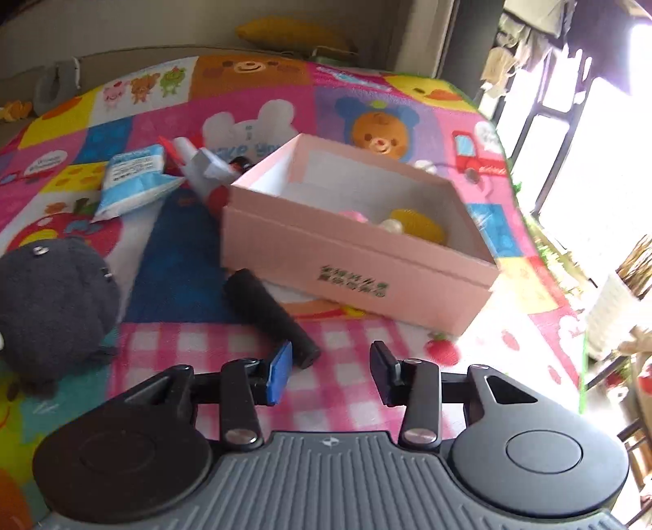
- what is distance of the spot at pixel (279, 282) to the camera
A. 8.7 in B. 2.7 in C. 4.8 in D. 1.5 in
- A
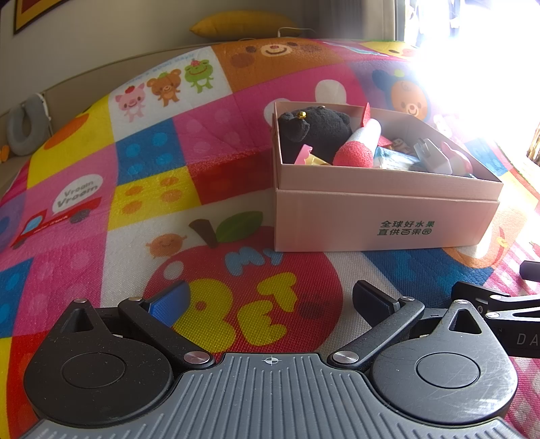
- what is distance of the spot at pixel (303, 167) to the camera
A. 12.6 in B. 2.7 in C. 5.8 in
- C
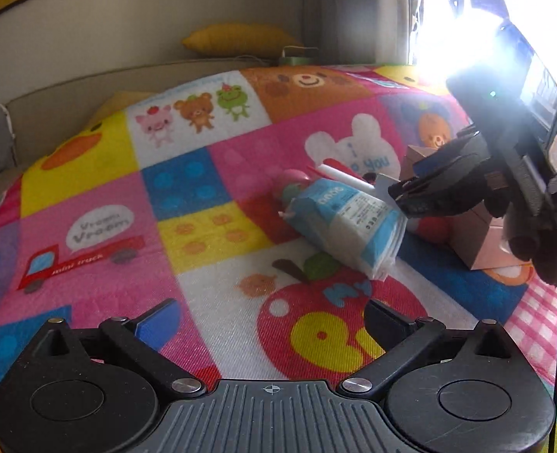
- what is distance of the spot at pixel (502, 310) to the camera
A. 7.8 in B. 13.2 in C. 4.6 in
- A
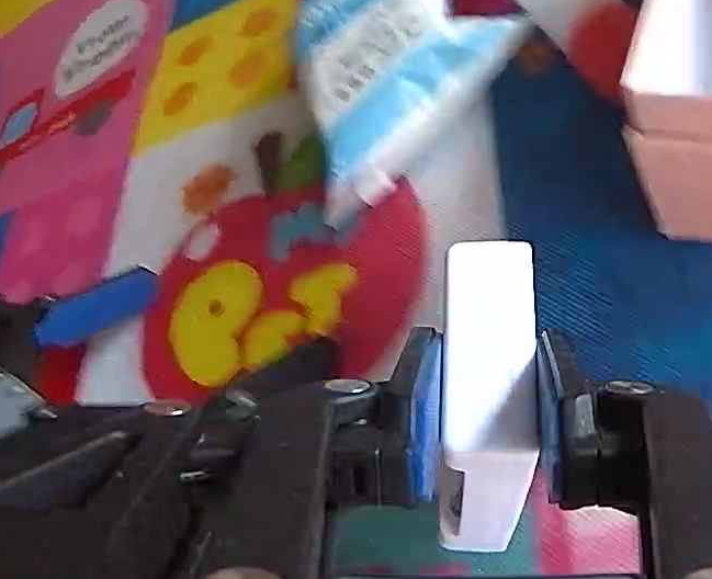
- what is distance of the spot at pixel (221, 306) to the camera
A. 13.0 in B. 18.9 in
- A
